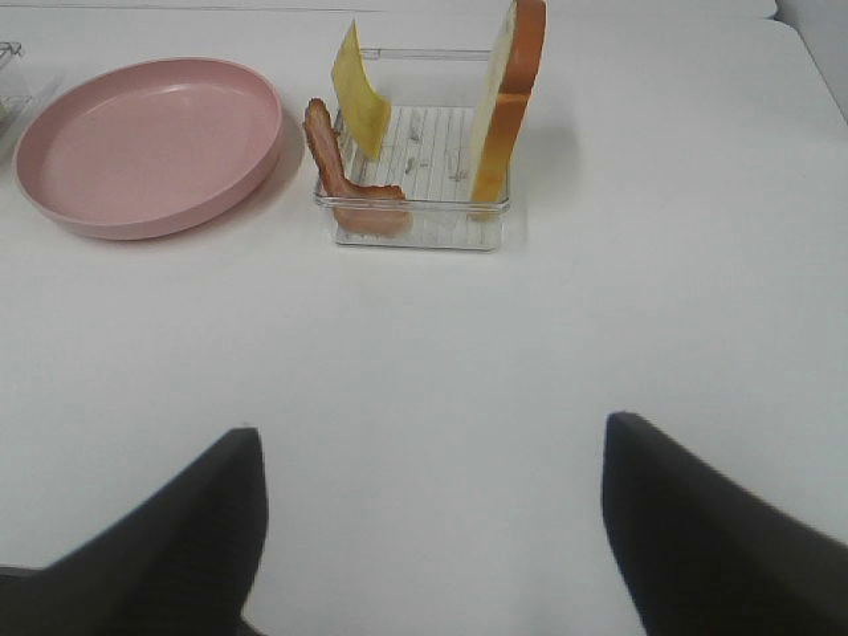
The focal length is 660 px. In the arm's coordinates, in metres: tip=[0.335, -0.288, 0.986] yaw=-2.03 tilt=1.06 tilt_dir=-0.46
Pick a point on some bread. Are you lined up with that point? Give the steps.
Bread: at (510, 93)
Spot straight below the gripper: below the picture
Gap right in the picture: about 0.060 m
Gap up in the picture: about 0.305 m
Picture right, in the arm's axes = (cos(yaw), sin(yaw)) = (cos(-2.03), sin(-2.03)) = (-0.443, -0.896)
Picture up, in the arm's axes = (-sin(yaw), cos(yaw)) = (0.896, -0.443)
Move = gap right * picture right + gap up * picture up = 0.060 * (-0.443, -0.896) + 0.305 * (0.896, -0.443) = (0.247, -0.189) m
Goal = tip + move = (0.335, -0.288) + (0.247, -0.189) = (0.582, -0.477) m
Length of the move = sqrt(0.247^2 + (-0.189)^2) = 0.311 m
Lined up (within 0.02 m)? 0.311 >= 0.02, so no
